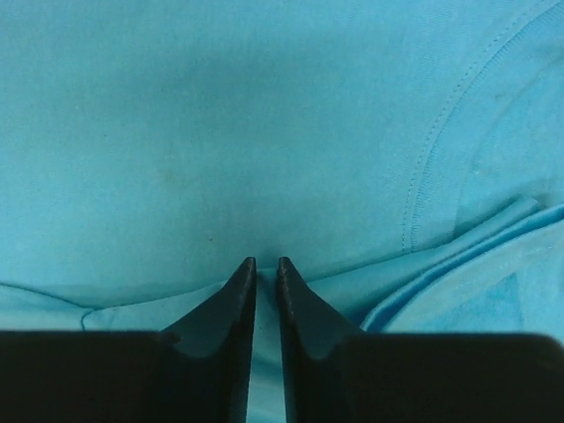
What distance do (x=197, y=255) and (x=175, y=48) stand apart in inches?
2.98

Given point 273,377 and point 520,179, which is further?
point 273,377

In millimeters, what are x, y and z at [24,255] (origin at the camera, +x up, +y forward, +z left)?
(-18, 152, 104)

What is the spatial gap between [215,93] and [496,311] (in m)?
0.142

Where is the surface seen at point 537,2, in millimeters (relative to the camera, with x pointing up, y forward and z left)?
(67, 128, -82)

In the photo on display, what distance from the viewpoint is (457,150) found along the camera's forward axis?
0.143 meters

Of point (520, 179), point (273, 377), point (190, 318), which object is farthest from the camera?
point (273, 377)

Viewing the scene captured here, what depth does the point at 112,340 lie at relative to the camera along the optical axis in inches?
1.30

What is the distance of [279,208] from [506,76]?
91 mm

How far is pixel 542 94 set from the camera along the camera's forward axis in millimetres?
137

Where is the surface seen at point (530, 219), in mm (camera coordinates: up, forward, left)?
(-3, 146, -92)

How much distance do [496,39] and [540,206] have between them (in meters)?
0.064

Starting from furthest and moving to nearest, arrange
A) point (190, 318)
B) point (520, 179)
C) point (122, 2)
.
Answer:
1. point (520, 179)
2. point (122, 2)
3. point (190, 318)

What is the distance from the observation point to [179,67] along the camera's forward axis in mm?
131

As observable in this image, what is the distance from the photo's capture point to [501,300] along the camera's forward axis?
162 mm

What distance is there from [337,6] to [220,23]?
38 millimetres

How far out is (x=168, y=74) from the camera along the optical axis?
0.432ft

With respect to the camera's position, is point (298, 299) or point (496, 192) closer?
point (298, 299)

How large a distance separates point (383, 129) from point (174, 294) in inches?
4.06

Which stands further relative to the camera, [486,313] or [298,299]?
[486,313]

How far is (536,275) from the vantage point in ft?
0.524

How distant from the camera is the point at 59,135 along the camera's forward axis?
13.8 centimetres

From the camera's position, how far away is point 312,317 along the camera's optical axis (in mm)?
88
